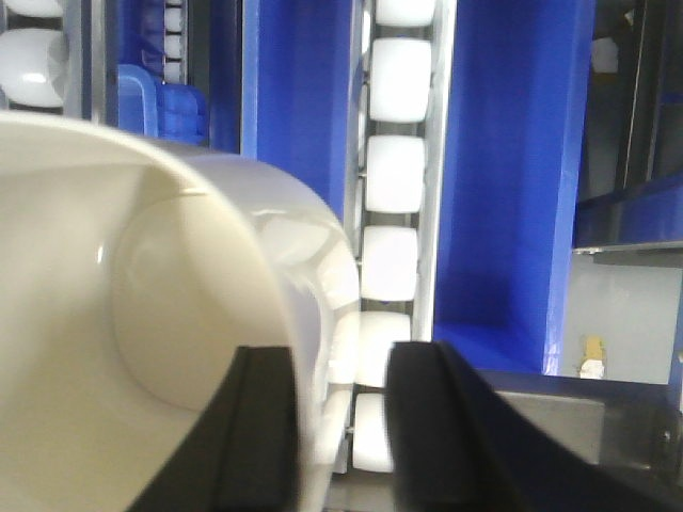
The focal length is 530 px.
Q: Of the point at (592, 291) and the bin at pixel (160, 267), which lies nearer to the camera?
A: The bin at pixel (160, 267).
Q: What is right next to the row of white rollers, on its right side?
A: A blue bin
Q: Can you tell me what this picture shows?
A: A close-up of a smooth, hollow white object by dark gripper fingers, with blue bins and tracks of white rollers behind it.
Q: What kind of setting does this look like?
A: A rack with roller tracks
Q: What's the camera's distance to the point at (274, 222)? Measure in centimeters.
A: 10.3cm.
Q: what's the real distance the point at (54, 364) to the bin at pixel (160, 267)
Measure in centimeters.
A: 4.3cm.
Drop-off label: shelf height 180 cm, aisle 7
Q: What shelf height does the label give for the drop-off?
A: 180 cm
